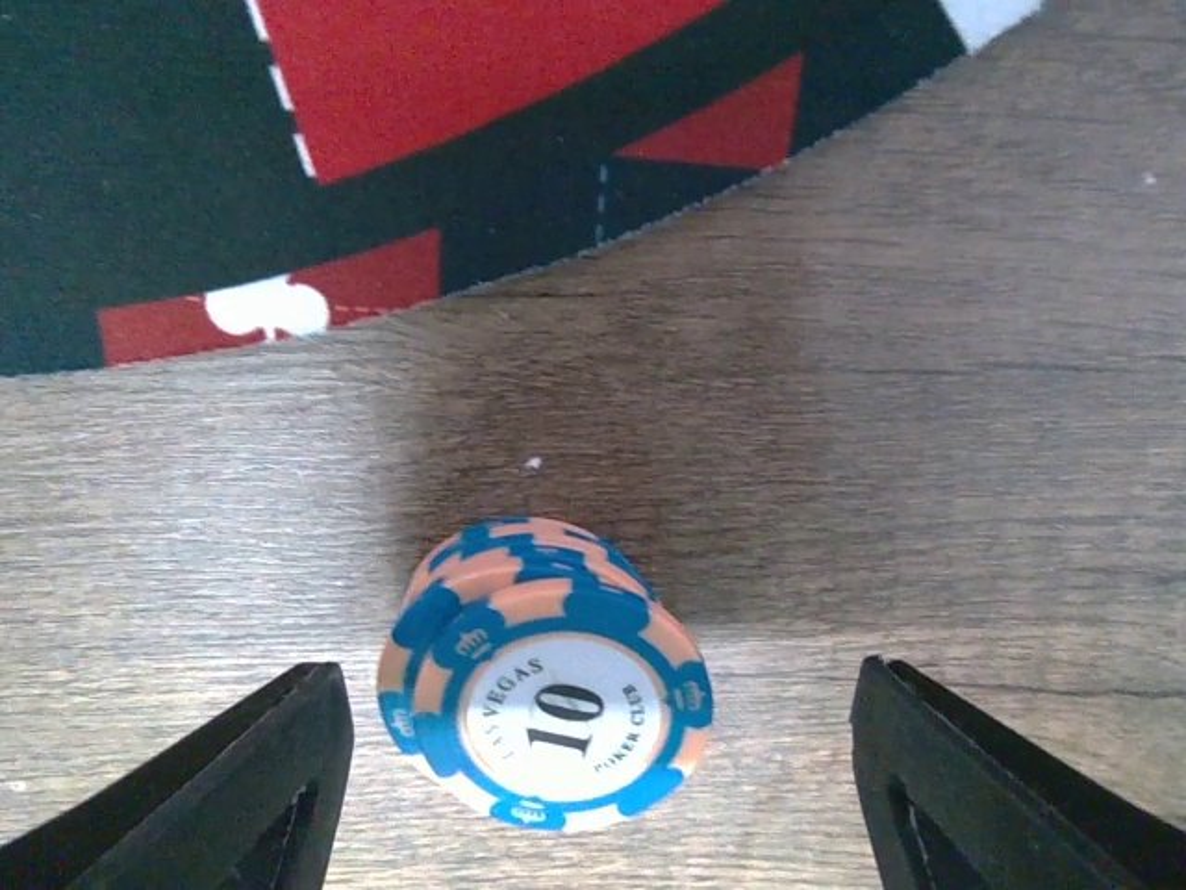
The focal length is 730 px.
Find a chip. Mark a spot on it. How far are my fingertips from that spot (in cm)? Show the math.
Where the fingertips would meet: at (601, 706), depth ≈ 9.5 cm
Chip: at (562, 703), depth ≈ 9.2 cm
Ahead = object depth − fingertip depth = 9.2 − 9.5 = -0.3 cm
Right of the fingertips ≈ -0.5 cm
Down from the fingertips ≈ -0.1 cm
Straight-line distance = √(ahead² + right² + down²) = √((-0.3)² + (-0.5)² + (-0.1)²) = 0.6 cm
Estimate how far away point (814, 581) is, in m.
0.112
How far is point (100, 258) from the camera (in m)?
0.091
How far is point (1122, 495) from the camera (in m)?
0.108
